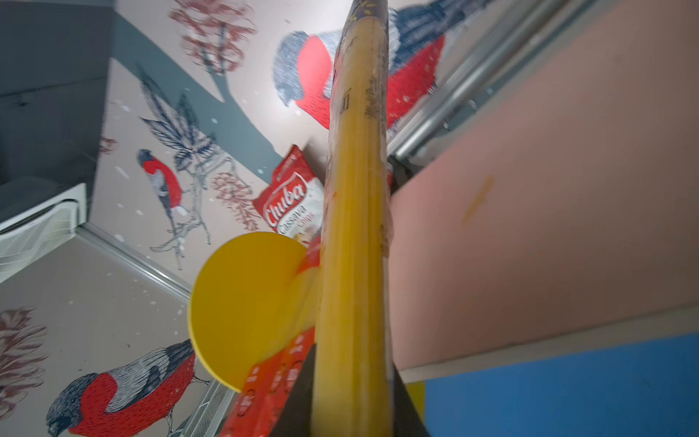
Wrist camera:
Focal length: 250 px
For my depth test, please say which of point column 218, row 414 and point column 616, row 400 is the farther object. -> point column 218, row 414
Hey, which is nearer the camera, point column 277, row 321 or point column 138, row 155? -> point column 277, row 321
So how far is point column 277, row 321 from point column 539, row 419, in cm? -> 32.0cm
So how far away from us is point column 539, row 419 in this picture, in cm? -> 28.1cm
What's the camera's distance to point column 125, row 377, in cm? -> 65.5cm
